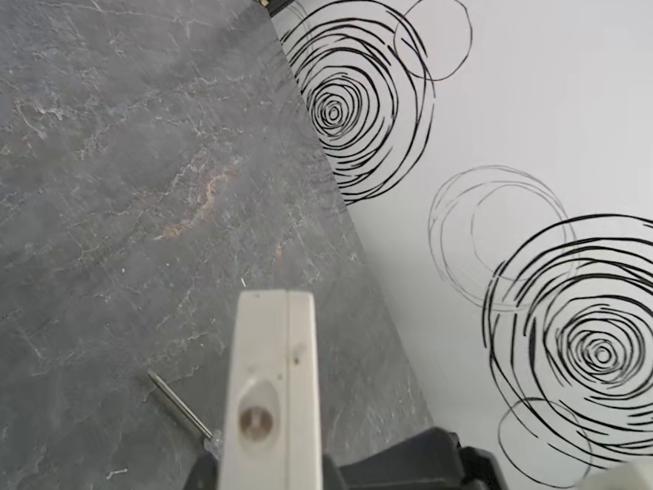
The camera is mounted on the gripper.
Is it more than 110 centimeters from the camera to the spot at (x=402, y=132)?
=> no
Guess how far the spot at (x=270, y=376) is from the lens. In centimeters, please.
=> 8.1 centimeters
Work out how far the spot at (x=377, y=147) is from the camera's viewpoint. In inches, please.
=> 32.1 inches
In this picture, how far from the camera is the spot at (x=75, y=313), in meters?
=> 0.302 meters
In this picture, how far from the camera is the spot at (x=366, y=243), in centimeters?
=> 84.5 centimeters
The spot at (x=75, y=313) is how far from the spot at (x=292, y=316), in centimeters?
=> 26.5 centimeters
